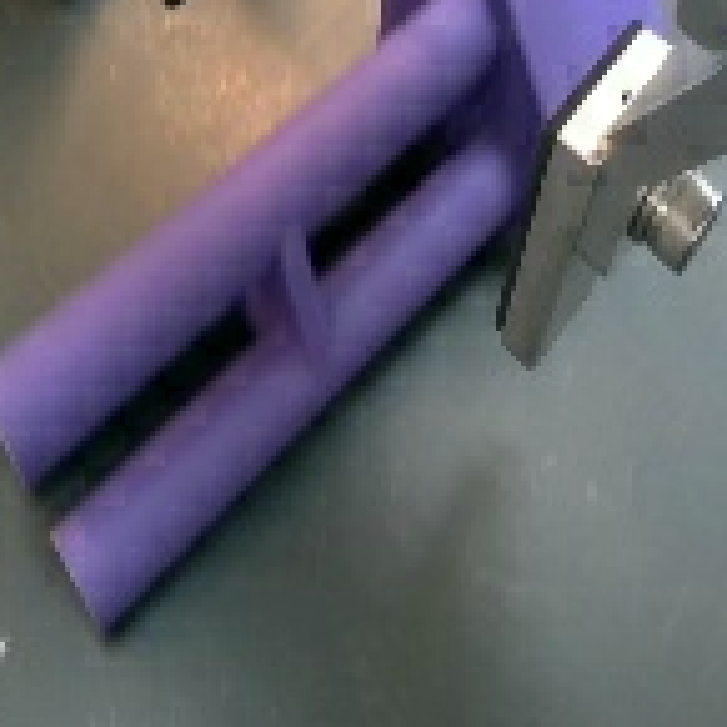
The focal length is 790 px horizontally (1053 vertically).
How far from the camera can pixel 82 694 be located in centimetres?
13.5

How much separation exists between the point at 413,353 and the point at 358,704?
56mm

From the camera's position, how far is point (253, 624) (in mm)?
143

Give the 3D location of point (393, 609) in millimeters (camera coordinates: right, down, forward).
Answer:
(5, 33, 148)

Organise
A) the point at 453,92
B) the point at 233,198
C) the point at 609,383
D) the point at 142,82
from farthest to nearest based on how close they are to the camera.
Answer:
the point at 142,82
the point at 609,383
the point at 453,92
the point at 233,198

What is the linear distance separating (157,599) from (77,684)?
1.7 centimetres

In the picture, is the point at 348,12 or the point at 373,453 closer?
the point at 373,453

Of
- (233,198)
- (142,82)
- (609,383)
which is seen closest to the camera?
(233,198)

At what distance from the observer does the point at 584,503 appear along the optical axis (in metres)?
0.161

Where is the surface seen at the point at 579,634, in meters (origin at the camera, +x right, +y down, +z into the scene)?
(0.039, 0.037, 0.150)

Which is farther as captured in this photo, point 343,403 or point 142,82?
point 142,82

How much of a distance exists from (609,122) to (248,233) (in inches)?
2.29

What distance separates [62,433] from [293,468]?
0.050 meters

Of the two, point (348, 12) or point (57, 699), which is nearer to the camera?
point (57, 699)

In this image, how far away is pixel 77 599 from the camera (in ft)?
0.462

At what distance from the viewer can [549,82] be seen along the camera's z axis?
0.519 ft

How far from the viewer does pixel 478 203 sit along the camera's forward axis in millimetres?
165

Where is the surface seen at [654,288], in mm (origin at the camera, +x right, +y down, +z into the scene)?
(67, -13, 185)

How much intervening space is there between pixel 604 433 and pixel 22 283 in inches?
4.98

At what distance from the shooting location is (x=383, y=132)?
0.143 m

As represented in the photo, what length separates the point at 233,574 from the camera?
146mm

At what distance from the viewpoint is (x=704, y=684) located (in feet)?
0.490

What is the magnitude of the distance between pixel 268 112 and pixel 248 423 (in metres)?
0.076
